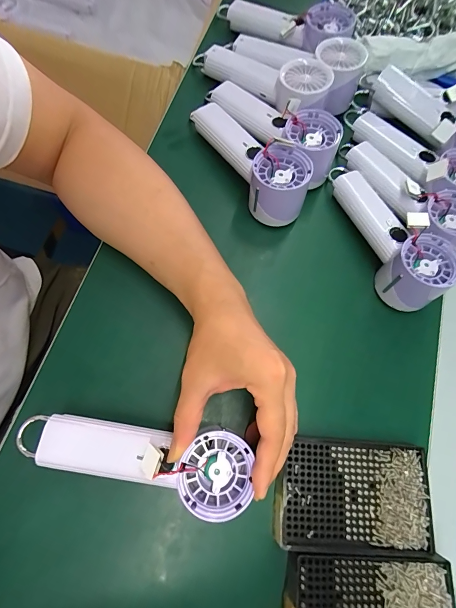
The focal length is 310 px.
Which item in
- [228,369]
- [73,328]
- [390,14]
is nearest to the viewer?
[228,369]

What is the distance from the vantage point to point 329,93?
399mm

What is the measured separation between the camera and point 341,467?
294 mm

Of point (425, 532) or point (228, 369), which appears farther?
point (425, 532)

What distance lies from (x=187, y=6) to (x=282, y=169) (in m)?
0.638

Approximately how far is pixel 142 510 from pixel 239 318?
195 mm

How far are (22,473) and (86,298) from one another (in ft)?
0.559

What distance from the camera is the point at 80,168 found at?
0.293 meters

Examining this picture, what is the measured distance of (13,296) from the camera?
386 mm

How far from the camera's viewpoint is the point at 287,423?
0.238 m

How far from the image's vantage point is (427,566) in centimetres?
27.0

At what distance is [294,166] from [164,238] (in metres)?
0.165

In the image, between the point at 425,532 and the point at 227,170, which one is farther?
the point at 227,170

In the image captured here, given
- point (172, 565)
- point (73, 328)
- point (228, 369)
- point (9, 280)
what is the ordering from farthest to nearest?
1. point (9, 280)
2. point (73, 328)
3. point (172, 565)
4. point (228, 369)

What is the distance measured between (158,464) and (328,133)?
0.371 meters

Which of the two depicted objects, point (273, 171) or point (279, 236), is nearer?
point (273, 171)

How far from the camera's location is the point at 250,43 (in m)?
0.420

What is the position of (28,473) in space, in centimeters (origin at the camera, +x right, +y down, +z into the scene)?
(-17.9, 15.3, 28.1)

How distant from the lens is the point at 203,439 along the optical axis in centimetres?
25.2

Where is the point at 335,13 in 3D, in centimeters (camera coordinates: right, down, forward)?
(13.8, -37.3, 40.2)

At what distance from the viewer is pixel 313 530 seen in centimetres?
27.7

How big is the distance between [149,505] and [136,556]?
0.133ft

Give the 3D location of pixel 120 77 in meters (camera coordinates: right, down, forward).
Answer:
(-0.156, -0.326, 0.452)
